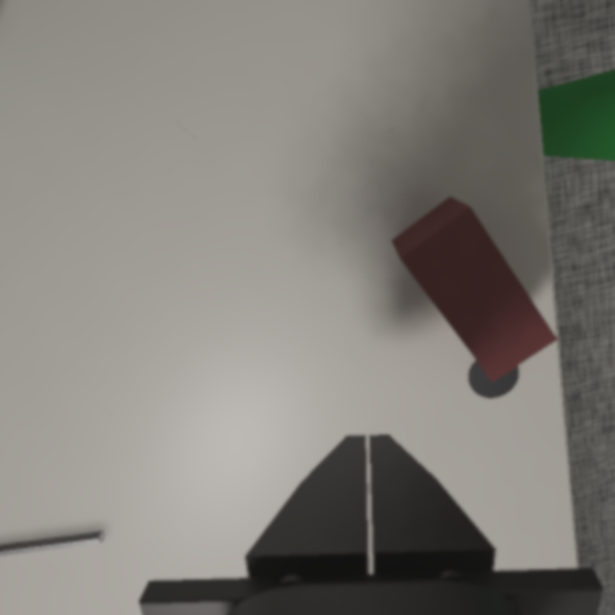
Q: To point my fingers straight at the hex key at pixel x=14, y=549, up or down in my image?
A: down
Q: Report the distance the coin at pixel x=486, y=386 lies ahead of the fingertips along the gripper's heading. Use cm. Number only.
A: 4.2
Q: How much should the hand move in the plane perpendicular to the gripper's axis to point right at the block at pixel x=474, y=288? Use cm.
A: right by 3.8 and up by 5.7
